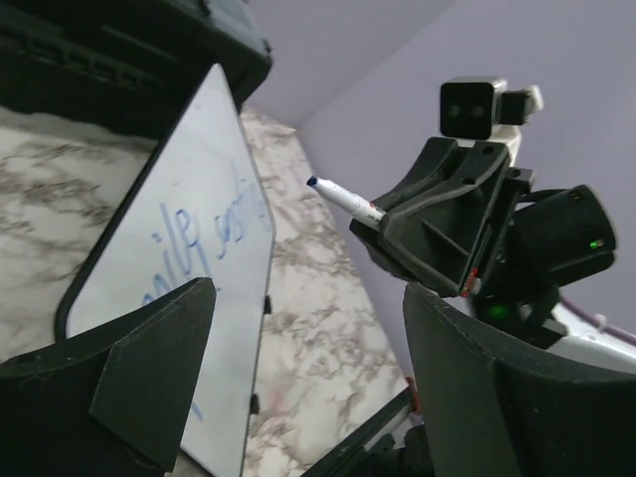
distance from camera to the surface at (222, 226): 44.1cm
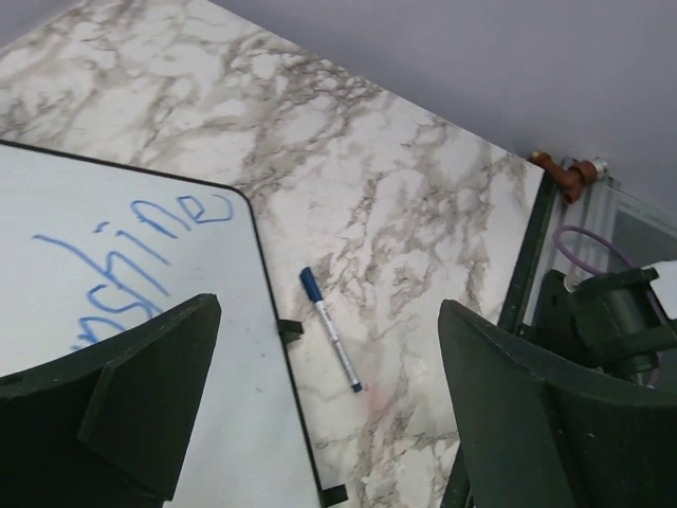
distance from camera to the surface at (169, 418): 11.0cm
